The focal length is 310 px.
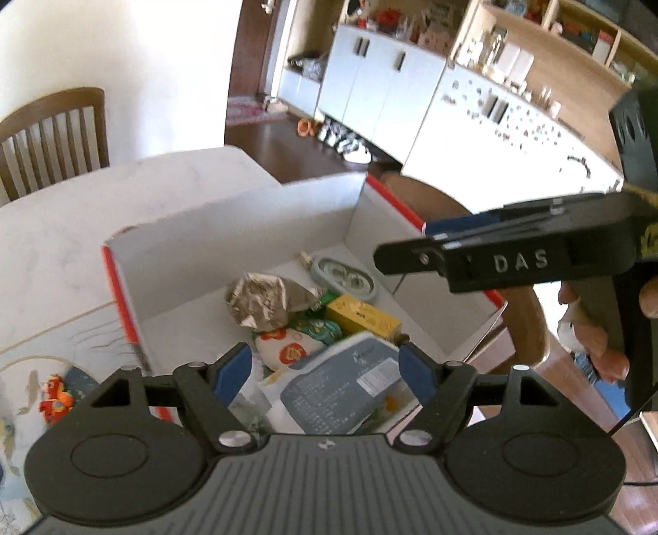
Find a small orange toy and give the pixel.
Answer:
(56, 401)

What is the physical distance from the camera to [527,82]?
1.319m

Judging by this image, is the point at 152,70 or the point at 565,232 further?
the point at 152,70

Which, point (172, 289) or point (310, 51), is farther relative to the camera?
point (310, 51)

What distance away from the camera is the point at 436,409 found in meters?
0.070

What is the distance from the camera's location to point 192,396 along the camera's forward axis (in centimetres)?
7.5

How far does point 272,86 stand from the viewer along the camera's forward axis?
2.604 meters

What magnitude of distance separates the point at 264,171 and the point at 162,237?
30.4cm

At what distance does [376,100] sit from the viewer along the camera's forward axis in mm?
1915

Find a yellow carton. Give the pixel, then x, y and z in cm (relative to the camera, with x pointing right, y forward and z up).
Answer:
[364, 315], at (3.6, 28.9, -4.0)

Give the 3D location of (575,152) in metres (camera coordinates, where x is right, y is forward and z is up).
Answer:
(1.263, 1.088, 0.609)

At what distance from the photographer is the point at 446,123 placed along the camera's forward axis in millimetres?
1612

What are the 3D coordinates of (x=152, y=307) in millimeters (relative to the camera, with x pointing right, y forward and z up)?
(-168, 264, -33)

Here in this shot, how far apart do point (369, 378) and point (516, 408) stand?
6.02 inches

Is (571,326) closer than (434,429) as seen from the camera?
No

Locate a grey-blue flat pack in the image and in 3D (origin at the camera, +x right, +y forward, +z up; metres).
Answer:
(341, 389), at (0.011, 0.206, -0.082)

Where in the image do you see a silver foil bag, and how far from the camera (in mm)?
(267, 303), 255 mm

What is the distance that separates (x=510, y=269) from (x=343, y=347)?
0.529ft

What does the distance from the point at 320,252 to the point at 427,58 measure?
5.976 ft

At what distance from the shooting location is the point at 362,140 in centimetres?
223.7

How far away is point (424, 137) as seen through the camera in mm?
1765

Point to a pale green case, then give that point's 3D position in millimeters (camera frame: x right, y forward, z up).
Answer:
(350,278), at (27, 356, -6)
